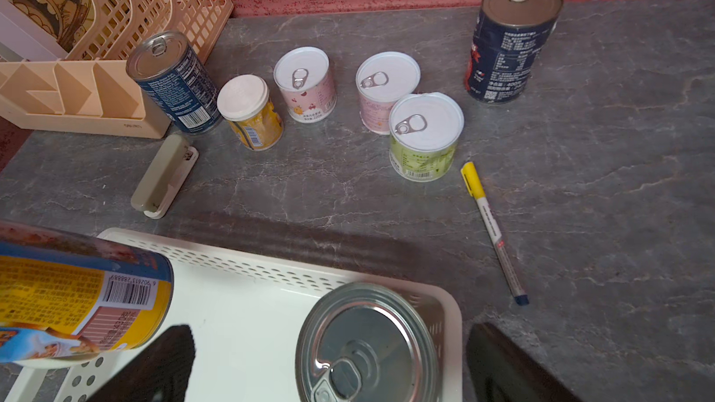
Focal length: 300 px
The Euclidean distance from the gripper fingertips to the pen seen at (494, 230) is 26.3 cm.
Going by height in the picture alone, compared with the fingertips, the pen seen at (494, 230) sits higher.
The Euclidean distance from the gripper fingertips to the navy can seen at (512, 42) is 33.6 cm.
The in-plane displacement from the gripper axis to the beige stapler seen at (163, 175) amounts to 21.2 cm left and 8.6 cm down.
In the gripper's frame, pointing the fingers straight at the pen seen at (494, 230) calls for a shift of 16.7 cm right and 9.2 cm down.
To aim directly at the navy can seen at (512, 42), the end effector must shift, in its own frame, up.
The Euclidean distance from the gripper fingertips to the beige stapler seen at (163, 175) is 36.1 cm.
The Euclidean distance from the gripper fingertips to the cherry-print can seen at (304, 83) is 32.7 cm.
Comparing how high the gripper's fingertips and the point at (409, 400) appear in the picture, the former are higher.
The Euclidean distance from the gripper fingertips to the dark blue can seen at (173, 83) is 37.8 cm.
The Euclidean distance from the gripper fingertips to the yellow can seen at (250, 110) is 30.4 cm.
